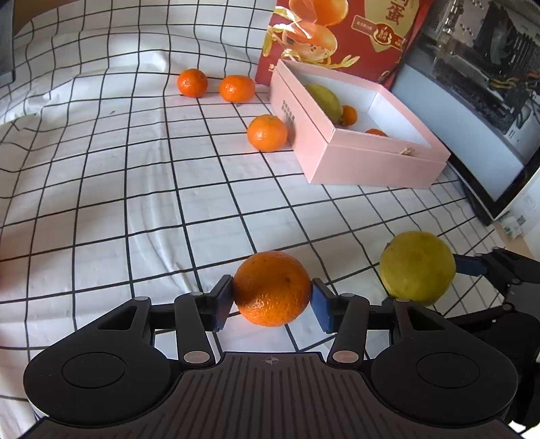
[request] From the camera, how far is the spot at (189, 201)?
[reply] About 20.7 cm.
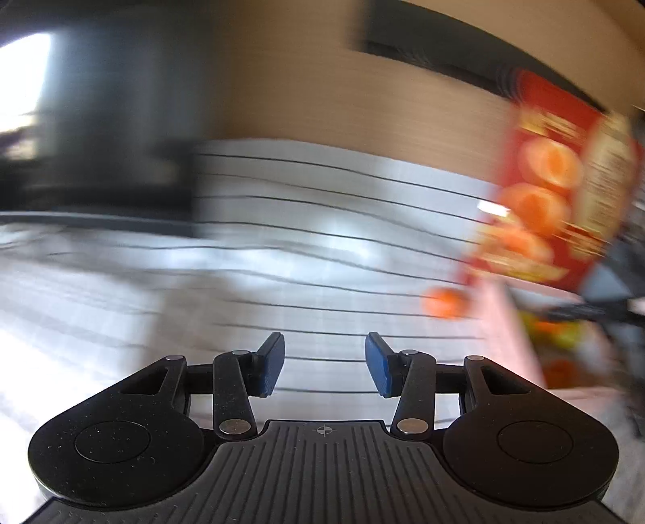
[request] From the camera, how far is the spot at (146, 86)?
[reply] About 21.9 cm.
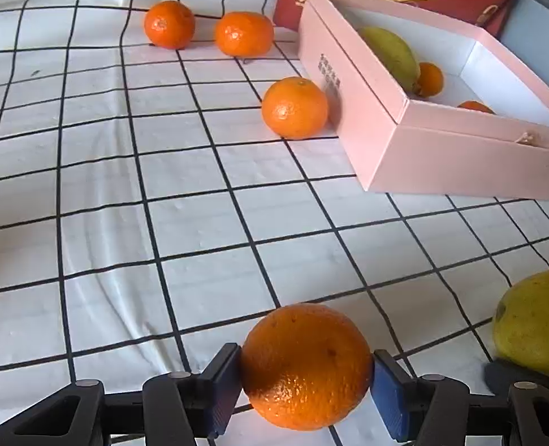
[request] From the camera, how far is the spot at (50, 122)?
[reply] About 25.0 cm.
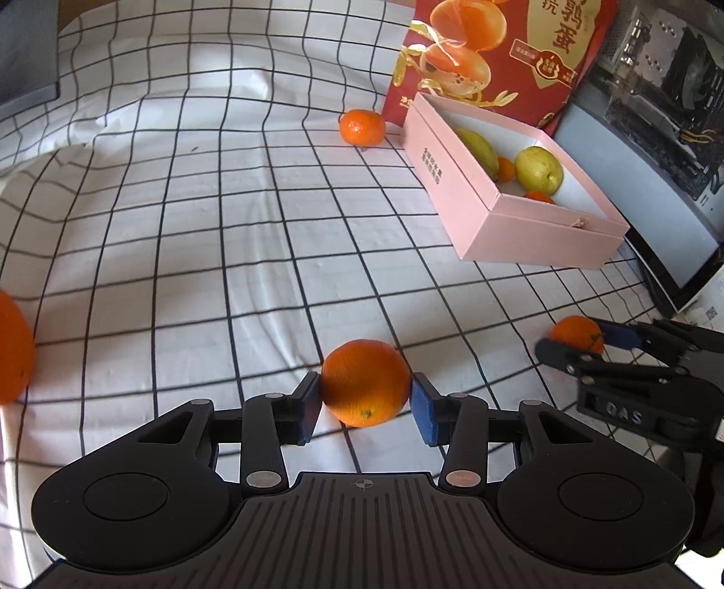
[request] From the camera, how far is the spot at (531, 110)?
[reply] About 35.6 cm.
